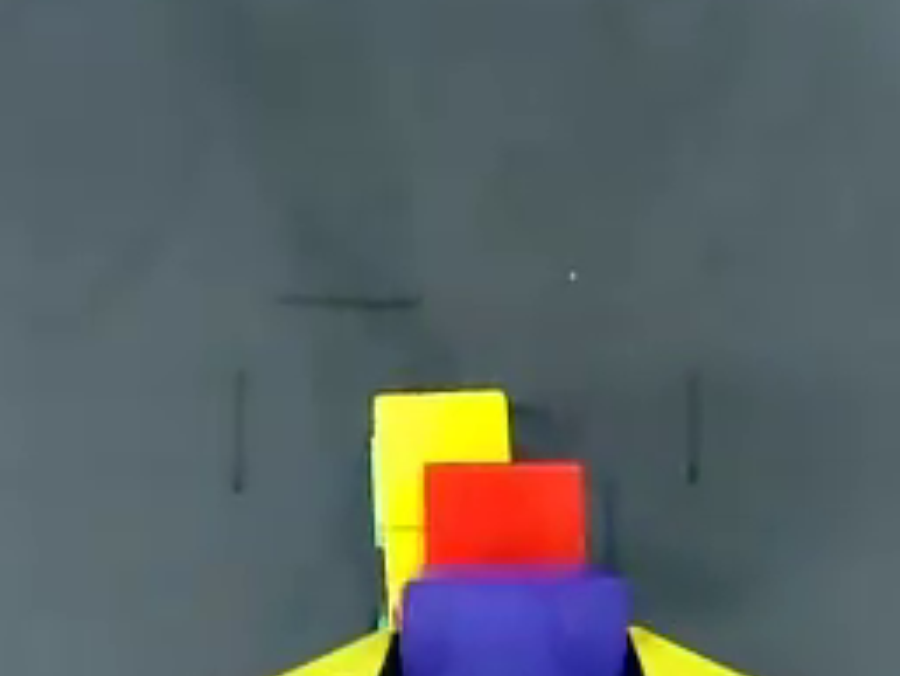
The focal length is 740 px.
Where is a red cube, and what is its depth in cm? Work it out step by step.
Pixel: (506, 513)
Opposite edges: (421, 520), (586, 520)
Size in the image = 586 - 421 = 165 px
True size: about 3.0 cm
Distance = focal length * true size / size in the image = 740 * 3.0 / 165 = 13.5 cm
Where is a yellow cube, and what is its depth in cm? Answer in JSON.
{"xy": [439, 443], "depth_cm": 16.5}
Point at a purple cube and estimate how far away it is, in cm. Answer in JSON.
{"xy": [509, 653], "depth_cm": 10.4}
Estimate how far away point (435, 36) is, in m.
0.276
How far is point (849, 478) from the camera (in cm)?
27.8
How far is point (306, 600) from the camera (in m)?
0.234
